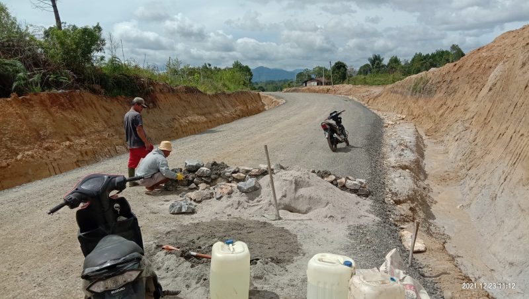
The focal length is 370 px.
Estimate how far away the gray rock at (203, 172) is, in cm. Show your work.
Edges: (194, 173), (211, 173)
Real size ≈ 31.3 cm
Size in the image = 211 - 194 = 17 px
Depth = focal length · real size / size in the image = 370 · 31.3 / 17 = 681.2 cm
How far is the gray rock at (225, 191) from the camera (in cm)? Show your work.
Edges: (214, 194), (232, 186)
Real size ≈ 35.3 cm
Size in the image = √((232 - 214)² + (194 - 186)²) = 20 px
Depth = focal length · real size / size in the image = 370 · 35.3 / 20 = 653.0 cm
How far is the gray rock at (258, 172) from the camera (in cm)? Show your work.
Edges: (247, 173), (267, 171)
Real size ≈ 37.3 cm
Size in the image = √((267 - 247)² + (173 - 171)²) = 20 px
Depth = focal length · real size / size in the image = 370 · 37.3 / 20 = 690.0 cm
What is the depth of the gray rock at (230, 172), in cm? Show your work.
Edges: (222, 172), (238, 171)
Real size ≈ 31.4 cm
Size in the image = √((238 - 222)² + (172 - 171)²) = 16 px
Depth = focal length · real size / size in the image = 370 · 31.4 / 16 = 726.1 cm
